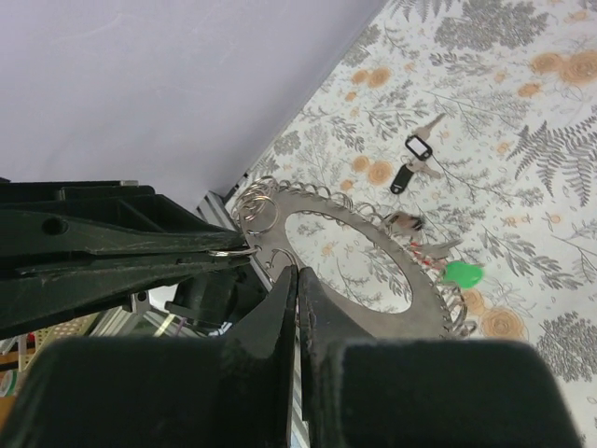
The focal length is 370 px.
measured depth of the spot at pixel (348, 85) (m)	0.641
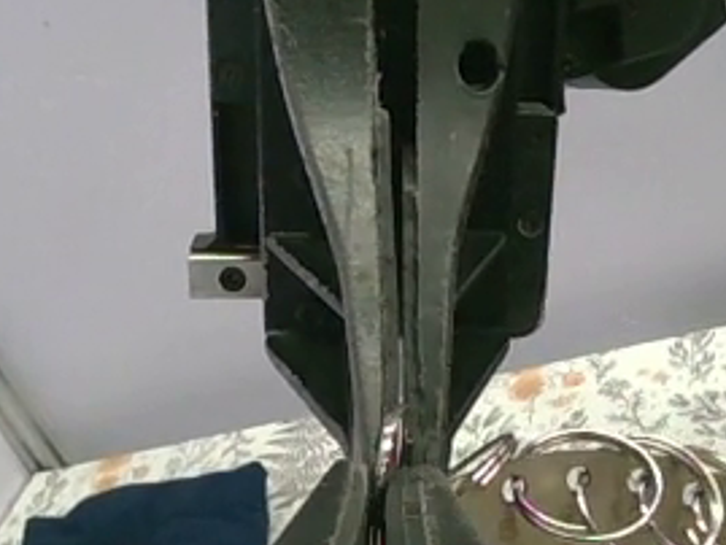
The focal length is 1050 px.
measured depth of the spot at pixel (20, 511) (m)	0.996
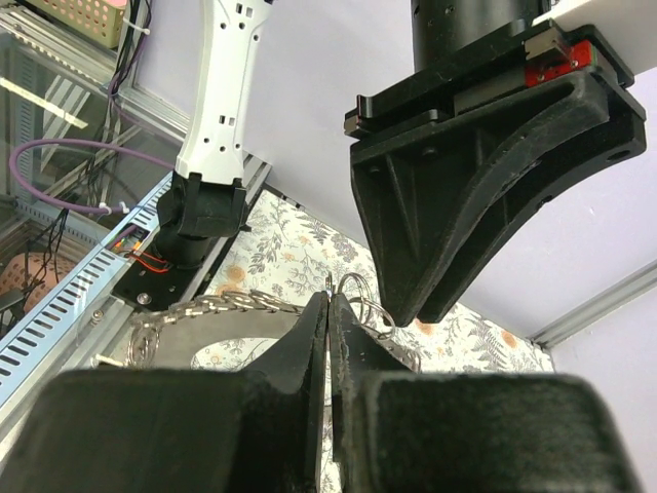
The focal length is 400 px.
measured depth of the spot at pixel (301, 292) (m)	0.612
